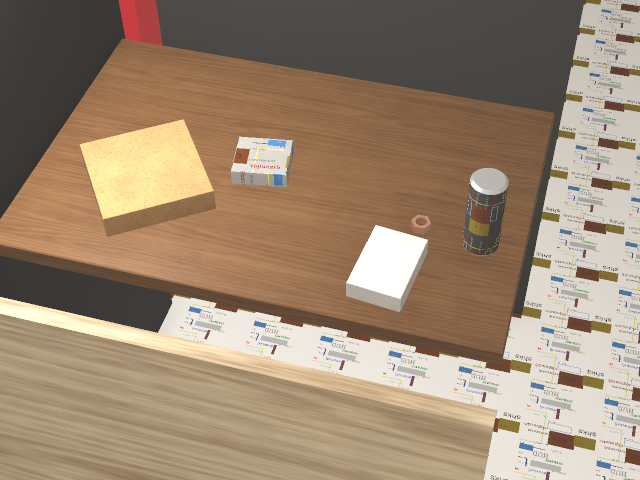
(1) Please tell me the depth of the nut at 421,220 as seen from the camera. Measure in metres. Return JSON.
Solution: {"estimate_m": 1.61}
(2) Depth estimate for the box at 387,268, please. Measure in metres. Return JSON.
Solution: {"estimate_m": 1.52}
(3) How far is the spot at pixel 136,381 from me, looking through this camera? Measure in metres. Return JSON.
Solution: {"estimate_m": 1.12}
